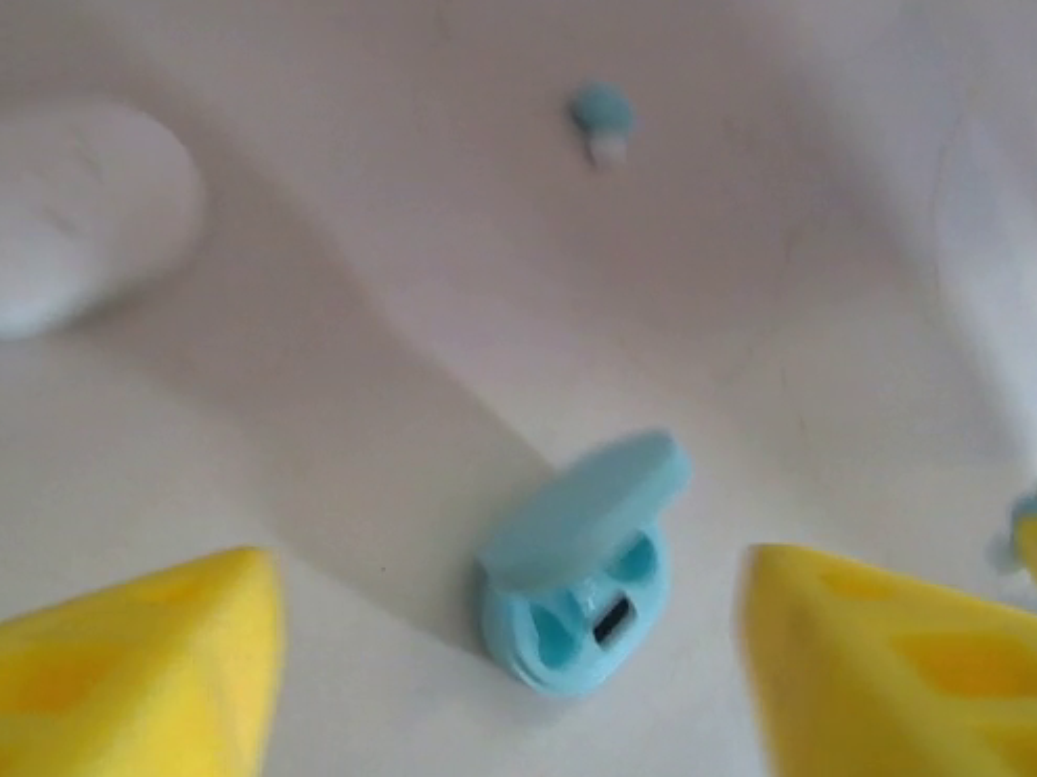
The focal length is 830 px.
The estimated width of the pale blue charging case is 6.7 cm.
